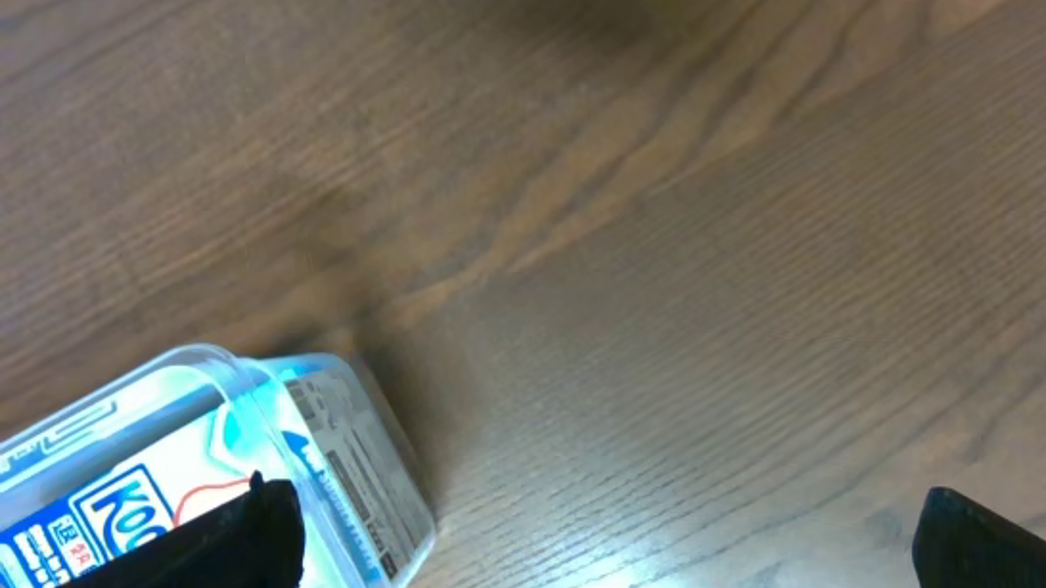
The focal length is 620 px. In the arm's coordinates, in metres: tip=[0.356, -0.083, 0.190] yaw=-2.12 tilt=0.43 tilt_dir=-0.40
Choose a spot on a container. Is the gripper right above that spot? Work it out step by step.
Container: pixel (150, 452)
Where the gripper would land: (637, 382)
Error right in the picture ≈ -0.219 m
Error up in the picture ≈ -0.032 m
Picture right, in the arm's axes = (cos(yaw), sin(yaw)) = (cos(-2.12), sin(-2.12)) = (-0.522, -0.853)
Picture up, in the arm's axes = (-sin(yaw), cos(yaw)) = (0.853, -0.522)
Move = error right · picture right + error up · picture up = -0.219 · (-0.522, -0.853) + (-0.032) · (0.853, -0.522) = (0.087, 0.204) m
Target = tip + move = (0.356, -0.083) + (0.087, 0.204) = (0.443, 0.121) m
Length of the move = √(0.087² + 0.204²) = 0.222 m
Lined up (within 0.02 m)? 0.222 ≥ 0.02, so no
